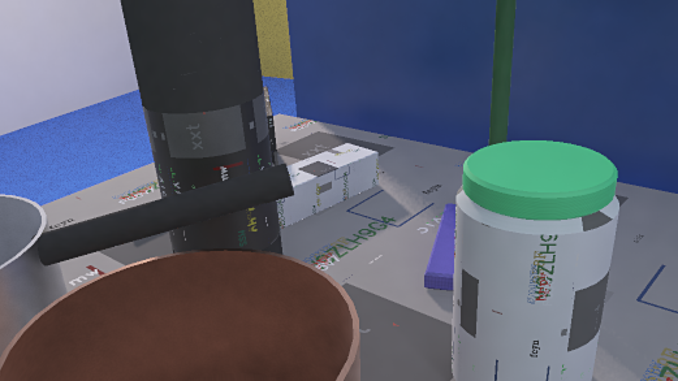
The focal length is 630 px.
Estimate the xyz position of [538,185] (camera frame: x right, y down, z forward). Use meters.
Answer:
(0.096, -0.002, 0.308)

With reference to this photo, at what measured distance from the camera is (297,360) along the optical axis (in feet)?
1.248

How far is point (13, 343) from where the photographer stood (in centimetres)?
29.3

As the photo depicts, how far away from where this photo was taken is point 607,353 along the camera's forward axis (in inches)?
16.02

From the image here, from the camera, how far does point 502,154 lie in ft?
1.142

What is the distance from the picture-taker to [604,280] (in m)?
0.330

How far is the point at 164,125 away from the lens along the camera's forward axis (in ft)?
1.402

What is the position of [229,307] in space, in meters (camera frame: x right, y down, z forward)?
(-0.068, 0.073, 0.382)

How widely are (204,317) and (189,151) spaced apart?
0.385 feet

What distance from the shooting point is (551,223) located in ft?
1.001

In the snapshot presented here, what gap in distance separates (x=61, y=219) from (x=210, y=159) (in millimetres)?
299

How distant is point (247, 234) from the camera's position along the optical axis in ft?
1.523
